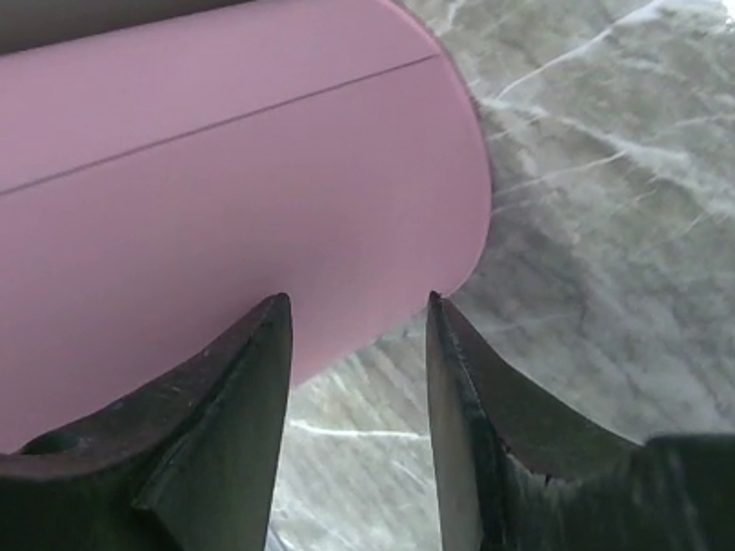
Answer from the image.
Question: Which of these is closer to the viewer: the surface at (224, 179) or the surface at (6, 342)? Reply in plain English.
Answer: Of the surface at (224, 179) and the surface at (6, 342), the camera is closer to the surface at (6, 342).

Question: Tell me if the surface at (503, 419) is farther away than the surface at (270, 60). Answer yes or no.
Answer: no

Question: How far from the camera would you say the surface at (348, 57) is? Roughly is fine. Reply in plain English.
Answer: The surface at (348, 57) sits 7 inches from the camera.

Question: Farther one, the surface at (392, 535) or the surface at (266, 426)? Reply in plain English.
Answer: Looking at the surface at (392, 535) and the surface at (266, 426), the one further back is the surface at (392, 535).

